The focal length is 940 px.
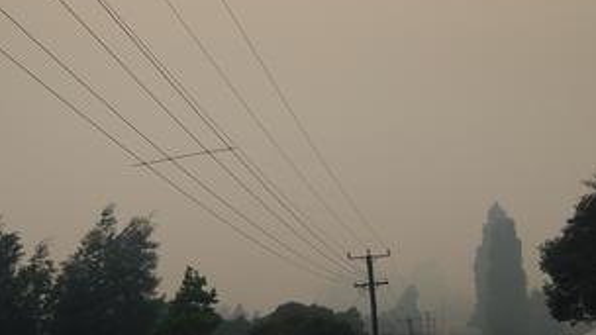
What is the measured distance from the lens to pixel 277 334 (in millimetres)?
79383

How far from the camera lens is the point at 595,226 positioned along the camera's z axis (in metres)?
54.1

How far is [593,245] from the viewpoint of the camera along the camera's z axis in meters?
53.6

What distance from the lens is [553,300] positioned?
2231 inches

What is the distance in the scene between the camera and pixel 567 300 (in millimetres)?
55422

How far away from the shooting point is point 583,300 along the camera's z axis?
54.4 m
